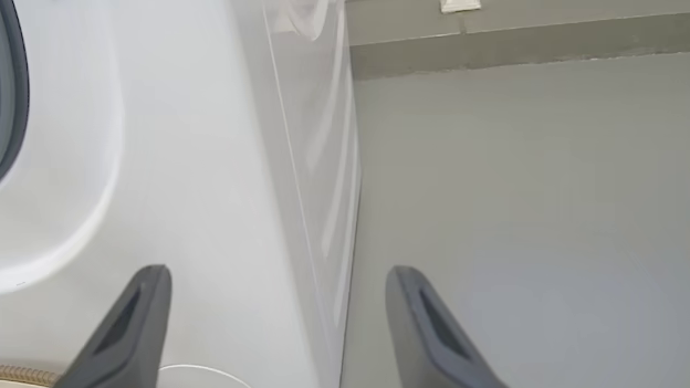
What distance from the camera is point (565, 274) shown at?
0.639 m

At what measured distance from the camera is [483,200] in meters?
0.748

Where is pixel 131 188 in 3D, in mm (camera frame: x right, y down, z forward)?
(-130, -3, 316)

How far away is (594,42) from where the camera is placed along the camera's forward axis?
0.978 meters

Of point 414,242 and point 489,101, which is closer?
point 414,242

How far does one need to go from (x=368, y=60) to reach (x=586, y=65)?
1.200ft

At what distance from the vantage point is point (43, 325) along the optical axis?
418 mm

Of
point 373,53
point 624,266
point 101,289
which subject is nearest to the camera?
point 101,289

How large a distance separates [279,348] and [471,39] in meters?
0.744

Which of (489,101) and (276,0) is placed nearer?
(276,0)

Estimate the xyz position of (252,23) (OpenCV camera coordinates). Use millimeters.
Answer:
(-47, -87, 271)

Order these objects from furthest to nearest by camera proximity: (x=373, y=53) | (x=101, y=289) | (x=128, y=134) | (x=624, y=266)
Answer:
(x=373, y=53), (x=624, y=266), (x=101, y=289), (x=128, y=134)

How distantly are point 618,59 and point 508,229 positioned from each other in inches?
18.72

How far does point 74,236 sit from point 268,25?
0.202 meters

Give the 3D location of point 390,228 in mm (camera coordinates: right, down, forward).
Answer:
(58, 45, 727)

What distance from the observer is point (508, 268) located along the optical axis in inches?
25.81

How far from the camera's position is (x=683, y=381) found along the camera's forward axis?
0.528 m

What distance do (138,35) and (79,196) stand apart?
144mm

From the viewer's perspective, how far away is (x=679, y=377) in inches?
20.95

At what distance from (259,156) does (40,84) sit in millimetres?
139

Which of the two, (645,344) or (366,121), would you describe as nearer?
(645,344)

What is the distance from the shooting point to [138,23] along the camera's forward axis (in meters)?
0.248

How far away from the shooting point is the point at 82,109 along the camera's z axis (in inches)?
11.97
